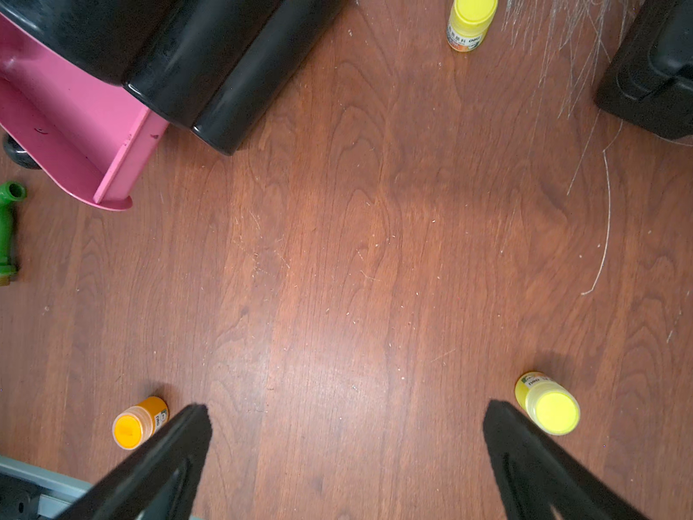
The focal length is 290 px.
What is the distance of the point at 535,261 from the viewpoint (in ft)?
0.821

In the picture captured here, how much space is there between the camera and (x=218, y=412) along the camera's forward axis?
0.983ft

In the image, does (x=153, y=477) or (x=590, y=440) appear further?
(x=590, y=440)

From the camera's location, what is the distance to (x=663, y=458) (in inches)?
9.37

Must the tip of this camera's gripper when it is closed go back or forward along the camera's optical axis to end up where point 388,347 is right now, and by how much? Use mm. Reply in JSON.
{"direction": "forward", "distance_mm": 176}

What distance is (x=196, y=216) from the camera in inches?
11.79

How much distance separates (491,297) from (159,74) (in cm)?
28.7

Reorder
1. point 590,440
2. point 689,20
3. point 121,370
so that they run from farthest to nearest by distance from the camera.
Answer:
point 121,370 → point 590,440 → point 689,20

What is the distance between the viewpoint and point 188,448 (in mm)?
82

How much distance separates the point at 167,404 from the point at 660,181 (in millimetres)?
492

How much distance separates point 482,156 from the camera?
0.837 feet

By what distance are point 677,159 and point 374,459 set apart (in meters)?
0.352

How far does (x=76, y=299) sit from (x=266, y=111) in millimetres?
279

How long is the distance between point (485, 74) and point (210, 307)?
12.99 inches

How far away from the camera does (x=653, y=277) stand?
23.6 centimetres

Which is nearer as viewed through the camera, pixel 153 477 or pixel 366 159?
pixel 153 477

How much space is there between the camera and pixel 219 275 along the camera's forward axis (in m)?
0.297

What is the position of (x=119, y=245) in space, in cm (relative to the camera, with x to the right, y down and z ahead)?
(-24.0, -1.4, 31.3)

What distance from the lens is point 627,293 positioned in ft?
0.785

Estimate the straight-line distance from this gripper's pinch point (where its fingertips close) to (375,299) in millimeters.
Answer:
180

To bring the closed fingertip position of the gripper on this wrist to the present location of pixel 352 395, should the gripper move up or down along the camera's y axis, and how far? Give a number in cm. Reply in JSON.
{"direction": "down", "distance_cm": 7.0}

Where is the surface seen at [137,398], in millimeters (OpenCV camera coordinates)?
(-220, 136, 312)

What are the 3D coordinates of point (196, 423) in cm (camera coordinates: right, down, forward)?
(-4.5, 4.5, 8.8)

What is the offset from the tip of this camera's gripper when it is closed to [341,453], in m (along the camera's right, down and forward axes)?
(-0.007, 0.123, 0.186)

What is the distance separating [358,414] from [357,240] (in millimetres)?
153

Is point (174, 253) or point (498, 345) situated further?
point (174, 253)

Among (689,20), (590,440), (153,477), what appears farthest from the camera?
(590,440)
